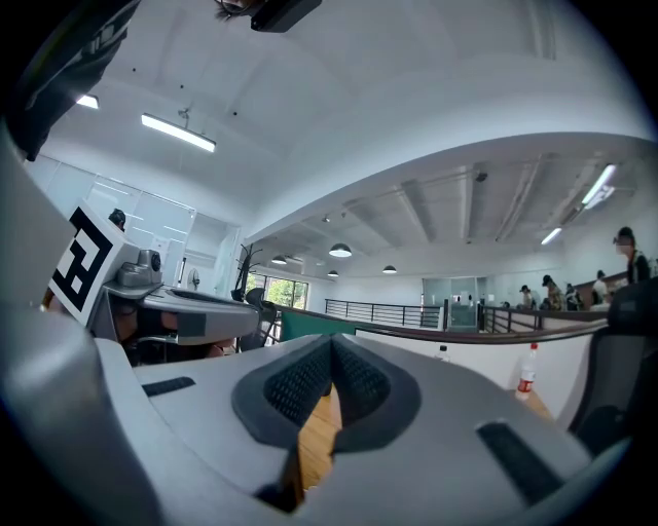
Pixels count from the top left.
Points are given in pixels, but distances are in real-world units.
Between the point at (387,170) and the point at (377,141), the distance is 42 centimeters.
The point at (312,126) appears at a camera distance of 201 centimeters.
Measured from the camera, the point at (377,141) is 119 centimeters away.
